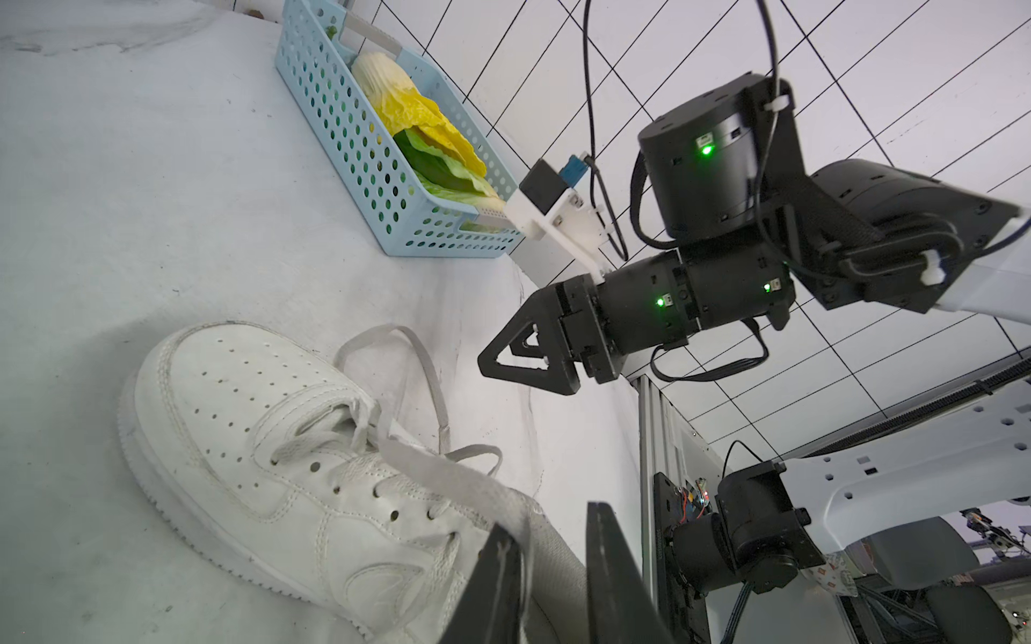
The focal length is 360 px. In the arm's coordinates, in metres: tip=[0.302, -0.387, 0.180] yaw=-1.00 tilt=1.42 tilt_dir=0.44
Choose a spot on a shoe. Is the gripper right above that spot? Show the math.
Shoe: at (270, 463)
Going straight down, the gripper lands at: (366, 621)
Error right in the image ≈ -0.058 m
Error up in the image ≈ 0.041 m
Image right, in the arm's axes = (cos(yaw), sin(yaw)) = (cos(-1.00), sin(-1.00)) = (0.540, -0.841)
Image up, in the arm's axes = (-sin(yaw), cos(yaw)) = (0.841, 0.540)
Move = error right × image right + error up × image up = -0.058 × (0.540, -0.841) + 0.041 × (0.841, 0.540) = (0.003, 0.071) m
New position = tip + move = (0.302, -0.387) + (0.003, 0.071) = (0.305, -0.316) m
Distance to move = √(0.003² + 0.071²) = 0.071 m
Lined up (within 0.02 m)? 0.071 ≥ 0.02, so no
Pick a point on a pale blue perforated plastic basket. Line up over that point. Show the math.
Pale blue perforated plastic basket: at (420, 224)
Going straight down, the gripper lands at: (366, 621)
Error right in the image ≈ -0.051 m (measured in the arm's xy plane; from this camera angle, the point appears right of the landing spot)
Error up in the image ≈ 0.270 m
Image right, in the arm's axes = (cos(yaw), sin(yaw)) = (cos(-1.00), sin(-1.00)) = (0.540, -0.841)
Image up, in the arm's axes = (-sin(yaw), cos(yaw)) = (0.841, 0.540)
Move = error right × image right + error up × image up = -0.051 × (0.540, -0.841) + 0.270 × (0.841, 0.540) = (0.200, 0.189) m
New position = tip + move = (0.302, -0.387) + (0.200, 0.189) = (0.502, -0.198) m
Distance to move = √(0.200² + 0.189²) = 0.275 m
Lined up before moving (within 0.02 m)? 0.275 ≥ 0.02, so no
